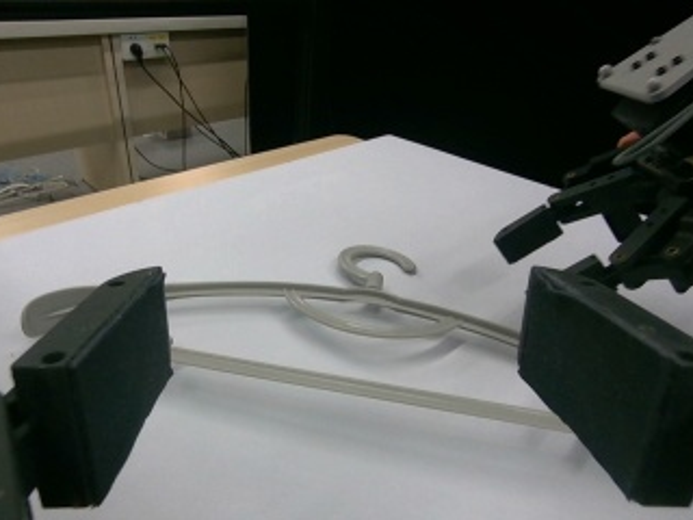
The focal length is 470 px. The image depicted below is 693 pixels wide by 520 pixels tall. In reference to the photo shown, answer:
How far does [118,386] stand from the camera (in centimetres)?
7.4

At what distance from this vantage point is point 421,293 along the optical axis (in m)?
0.368

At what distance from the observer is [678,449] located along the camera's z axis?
0.072m

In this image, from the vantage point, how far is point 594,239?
0.459m

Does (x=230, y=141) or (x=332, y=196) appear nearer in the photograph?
(x=332, y=196)

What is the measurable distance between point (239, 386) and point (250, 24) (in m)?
1.319

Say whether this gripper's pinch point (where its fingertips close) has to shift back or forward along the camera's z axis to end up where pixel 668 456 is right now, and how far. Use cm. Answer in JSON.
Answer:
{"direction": "back", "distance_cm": 4.0}

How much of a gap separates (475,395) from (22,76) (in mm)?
1621

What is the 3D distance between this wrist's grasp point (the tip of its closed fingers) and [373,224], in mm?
351

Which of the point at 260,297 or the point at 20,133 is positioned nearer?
the point at 260,297

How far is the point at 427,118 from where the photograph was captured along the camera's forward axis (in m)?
1.201

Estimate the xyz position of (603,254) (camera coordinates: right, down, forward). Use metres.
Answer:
(0.226, -0.005, 0.434)

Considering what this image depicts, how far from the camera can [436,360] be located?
30.6 cm

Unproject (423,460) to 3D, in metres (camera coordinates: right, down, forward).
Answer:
(0.038, 0.102, 0.242)

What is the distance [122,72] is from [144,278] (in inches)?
66.73

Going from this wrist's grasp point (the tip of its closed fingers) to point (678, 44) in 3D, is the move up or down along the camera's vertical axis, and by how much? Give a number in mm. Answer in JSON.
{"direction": "up", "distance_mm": 117}

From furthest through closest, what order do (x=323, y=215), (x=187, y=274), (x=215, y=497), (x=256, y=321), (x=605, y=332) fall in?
(x=323, y=215) → (x=187, y=274) → (x=256, y=321) → (x=215, y=497) → (x=605, y=332)

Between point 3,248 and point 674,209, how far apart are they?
0.467 metres

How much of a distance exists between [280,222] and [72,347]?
387mm

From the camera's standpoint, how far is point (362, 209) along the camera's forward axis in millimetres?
487

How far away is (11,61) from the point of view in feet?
4.264

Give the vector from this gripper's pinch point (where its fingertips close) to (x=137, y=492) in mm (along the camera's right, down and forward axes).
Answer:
(-97, 101, 95)

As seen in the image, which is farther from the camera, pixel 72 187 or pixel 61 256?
pixel 72 187

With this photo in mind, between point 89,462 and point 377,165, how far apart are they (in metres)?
0.554

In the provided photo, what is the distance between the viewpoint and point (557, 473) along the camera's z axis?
0.245m

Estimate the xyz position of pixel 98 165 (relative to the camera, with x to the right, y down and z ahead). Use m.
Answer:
(-1.008, -0.384, 1.819)

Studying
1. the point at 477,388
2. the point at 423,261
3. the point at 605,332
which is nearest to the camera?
the point at 605,332
